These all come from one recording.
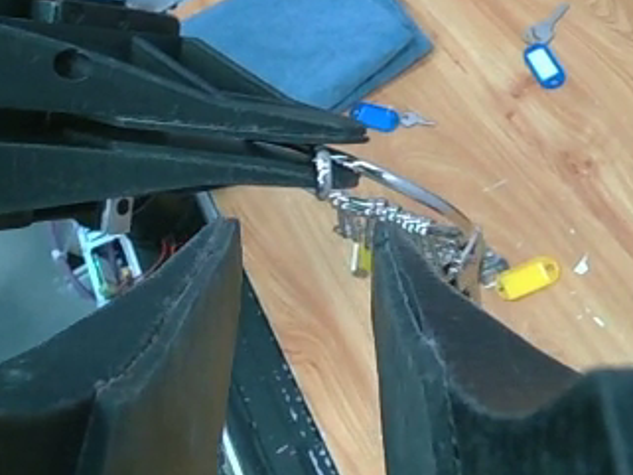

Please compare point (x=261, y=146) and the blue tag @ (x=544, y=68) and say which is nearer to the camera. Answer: point (x=261, y=146)
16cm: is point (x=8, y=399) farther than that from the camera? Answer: no
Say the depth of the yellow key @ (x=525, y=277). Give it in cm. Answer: approx. 56.9cm
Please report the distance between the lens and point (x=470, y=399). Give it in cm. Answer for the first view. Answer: approx. 6.8cm
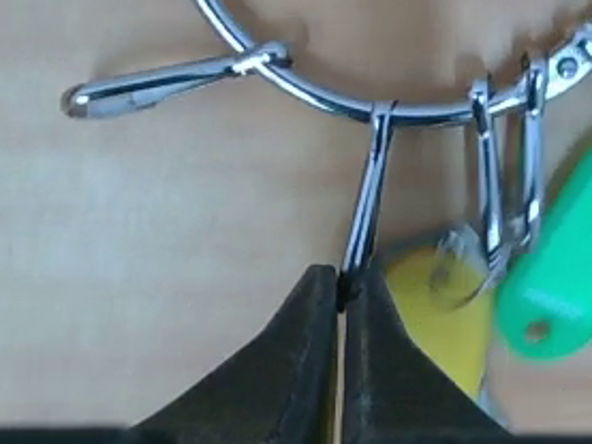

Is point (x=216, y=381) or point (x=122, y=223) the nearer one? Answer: point (x=216, y=381)
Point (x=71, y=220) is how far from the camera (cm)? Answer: approx. 15.9cm
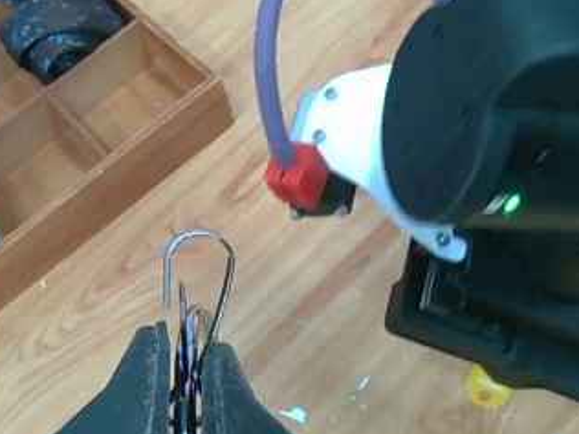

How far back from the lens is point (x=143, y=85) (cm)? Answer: approx. 53.2cm
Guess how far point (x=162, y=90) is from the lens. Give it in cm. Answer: approx. 52.7cm
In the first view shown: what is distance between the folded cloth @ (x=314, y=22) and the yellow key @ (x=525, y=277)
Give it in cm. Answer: approx. 31.5cm
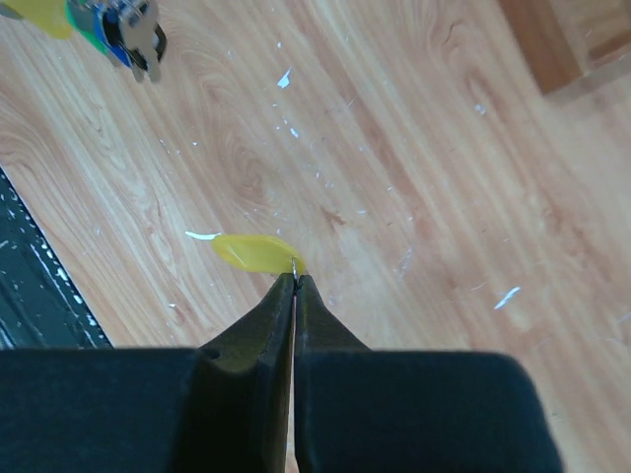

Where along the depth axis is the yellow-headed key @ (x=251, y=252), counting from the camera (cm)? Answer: approx. 15.0cm
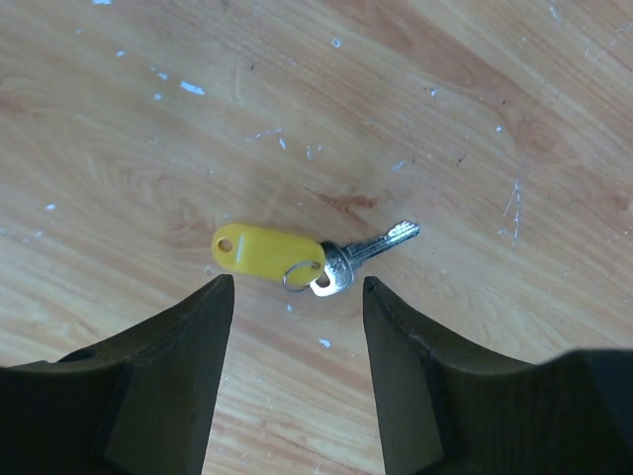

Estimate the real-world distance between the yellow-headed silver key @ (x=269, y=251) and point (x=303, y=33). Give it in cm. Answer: approx. 8.3cm
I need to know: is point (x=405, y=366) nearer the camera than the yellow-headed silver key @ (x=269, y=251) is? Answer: yes
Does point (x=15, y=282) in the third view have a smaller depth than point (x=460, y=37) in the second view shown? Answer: no
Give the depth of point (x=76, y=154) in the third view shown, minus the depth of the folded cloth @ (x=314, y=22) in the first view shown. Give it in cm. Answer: -20.6cm
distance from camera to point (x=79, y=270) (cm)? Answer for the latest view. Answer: approx. 16.9cm
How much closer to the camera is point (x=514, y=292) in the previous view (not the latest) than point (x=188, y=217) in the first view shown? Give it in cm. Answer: 37.0cm
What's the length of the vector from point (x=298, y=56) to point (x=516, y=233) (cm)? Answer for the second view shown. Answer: approx. 5.1cm
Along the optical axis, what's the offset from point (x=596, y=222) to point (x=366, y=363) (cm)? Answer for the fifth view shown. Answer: approx. 2.9cm
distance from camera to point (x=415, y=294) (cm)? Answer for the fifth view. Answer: approx. 17.5cm
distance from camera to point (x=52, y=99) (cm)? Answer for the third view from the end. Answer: approx. 48.3cm
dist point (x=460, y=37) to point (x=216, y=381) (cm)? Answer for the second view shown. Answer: approx. 7.6cm
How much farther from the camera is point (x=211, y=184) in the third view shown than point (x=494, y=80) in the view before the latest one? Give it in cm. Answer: 17.5cm
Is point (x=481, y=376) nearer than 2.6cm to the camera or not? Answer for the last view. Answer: no
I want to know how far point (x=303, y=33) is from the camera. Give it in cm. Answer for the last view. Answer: approx. 13.3cm
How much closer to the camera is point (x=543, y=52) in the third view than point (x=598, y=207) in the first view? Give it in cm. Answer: 41.7cm
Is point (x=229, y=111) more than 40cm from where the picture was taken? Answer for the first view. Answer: no
